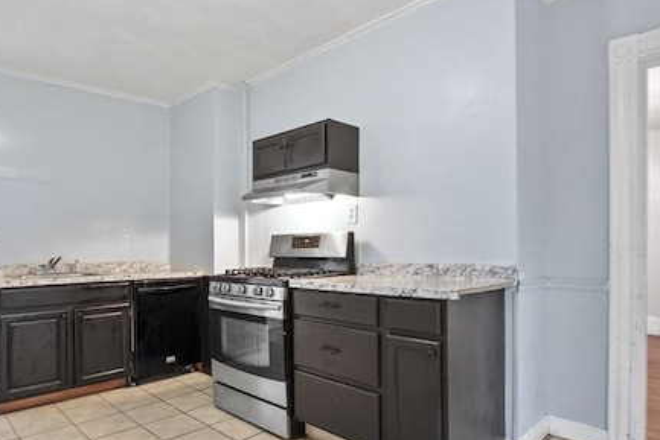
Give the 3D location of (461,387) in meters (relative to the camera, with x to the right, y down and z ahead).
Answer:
(0.57, 0.75, 2.03)

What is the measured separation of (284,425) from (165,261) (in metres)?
2.46

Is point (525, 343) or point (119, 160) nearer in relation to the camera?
point (525, 343)

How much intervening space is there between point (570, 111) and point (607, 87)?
0.19 metres

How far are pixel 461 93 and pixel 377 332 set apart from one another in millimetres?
1447

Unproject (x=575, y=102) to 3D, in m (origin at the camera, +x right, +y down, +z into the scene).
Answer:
(1.35, -0.65, 2.75)

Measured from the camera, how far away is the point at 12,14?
8.90 ft

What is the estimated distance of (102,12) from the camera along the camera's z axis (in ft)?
9.17

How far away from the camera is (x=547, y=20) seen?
9.45 feet

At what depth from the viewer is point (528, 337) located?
257cm

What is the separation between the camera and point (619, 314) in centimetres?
254

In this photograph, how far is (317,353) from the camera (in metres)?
2.42

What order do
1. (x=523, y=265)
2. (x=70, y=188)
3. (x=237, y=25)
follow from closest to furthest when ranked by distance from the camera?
(x=523, y=265) < (x=237, y=25) < (x=70, y=188)

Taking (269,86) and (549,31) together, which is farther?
(269,86)

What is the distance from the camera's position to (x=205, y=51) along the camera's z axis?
343 centimetres

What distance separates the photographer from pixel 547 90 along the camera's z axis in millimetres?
2842

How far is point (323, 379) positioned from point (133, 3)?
97.6 inches

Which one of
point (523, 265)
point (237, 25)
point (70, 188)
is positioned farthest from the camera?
point (70, 188)

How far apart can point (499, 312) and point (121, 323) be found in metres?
2.65

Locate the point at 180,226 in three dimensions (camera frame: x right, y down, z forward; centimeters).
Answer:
(-147, 6, 430)

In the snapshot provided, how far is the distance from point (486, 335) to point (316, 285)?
0.88 m

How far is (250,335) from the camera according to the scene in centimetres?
273
